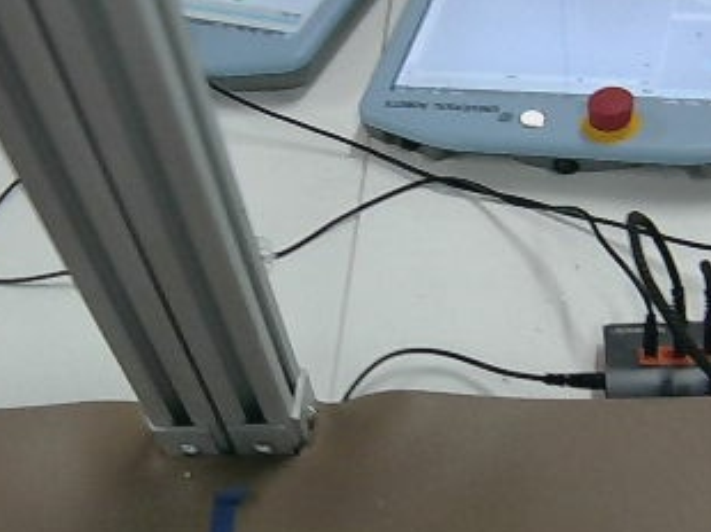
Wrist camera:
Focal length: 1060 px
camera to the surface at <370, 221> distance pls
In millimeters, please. ~690 mm
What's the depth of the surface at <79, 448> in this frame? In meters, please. ~0.487 m
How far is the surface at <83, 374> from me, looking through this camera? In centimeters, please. ~65.4 cm
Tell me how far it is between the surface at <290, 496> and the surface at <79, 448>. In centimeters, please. ~10.7 cm
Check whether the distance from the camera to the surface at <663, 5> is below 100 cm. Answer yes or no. yes
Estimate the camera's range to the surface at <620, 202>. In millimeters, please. ~659 mm
